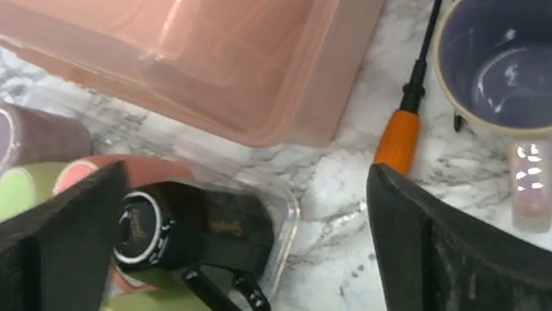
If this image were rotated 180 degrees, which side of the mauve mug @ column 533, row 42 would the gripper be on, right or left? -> right
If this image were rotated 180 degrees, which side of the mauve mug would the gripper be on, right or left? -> right
